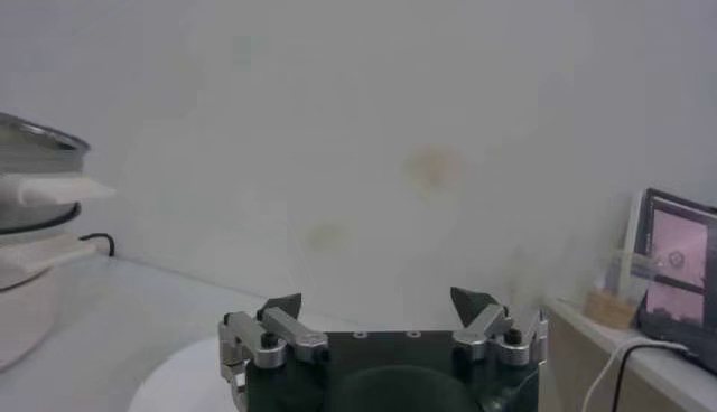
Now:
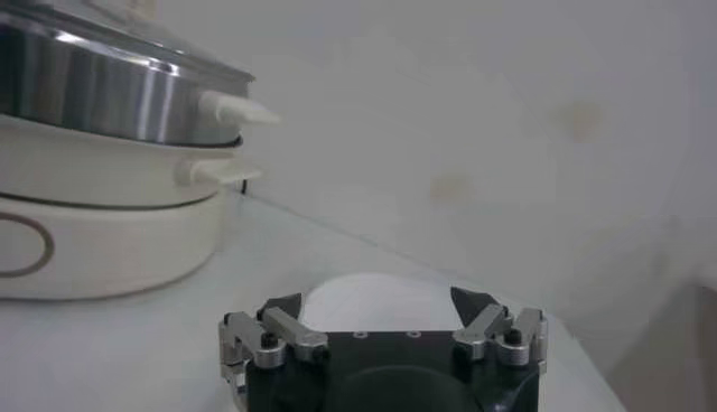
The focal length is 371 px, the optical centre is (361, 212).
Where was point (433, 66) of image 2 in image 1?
[300, 122]
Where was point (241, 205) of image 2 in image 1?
[105, 269]
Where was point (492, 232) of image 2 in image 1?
[369, 273]
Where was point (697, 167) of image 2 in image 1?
[530, 204]
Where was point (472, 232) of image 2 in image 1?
[351, 275]
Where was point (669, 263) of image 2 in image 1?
[521, 288]
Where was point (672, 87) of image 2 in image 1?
[503, 139]
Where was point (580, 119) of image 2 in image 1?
[434, 167]
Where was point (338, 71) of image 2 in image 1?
[210, 126]
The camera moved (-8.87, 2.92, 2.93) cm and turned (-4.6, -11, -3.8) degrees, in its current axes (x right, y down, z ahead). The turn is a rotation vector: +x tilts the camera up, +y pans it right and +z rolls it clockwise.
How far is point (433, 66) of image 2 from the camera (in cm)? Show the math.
Same point in image 1: (300, 122)
Lens distortion: small
Corrected for the turn = (300, 122) rotated by (4.6, 11, 3.8) degrees = (378, 89)
Disparity in x = 378 - 433 = -55 px
Pixels from centre = 378 - 361 = 17 px
Depth = (focal length * move right - pixels from centre * move ahead) / disparity = (371 * (-8.87) - 17 * 2.93) / (-55) = (-3290.77 - 49.81) / (-55) = -3340.58 / (-55) = 60.7 cm
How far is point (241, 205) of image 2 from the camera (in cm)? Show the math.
Same point in image 1: (105, 269)
Lens distortion: small
Corrected for the turn = (105, 269) rotated by (4.6, 11, 3.8) degrees = (198, 222)
Disparity in x = 198 - 241 = -43 px
Pixels from centre = 198 - 361 = -163 px
Depth = (focal length * move right - pixels from centre * move ahead) / disparity = (371 * (-8.87) - (-163) * 2.93) / (-43) = (-3290.77 - (-477.59)) / (-43) = -2813.18 / (-43) = 65.4 cm
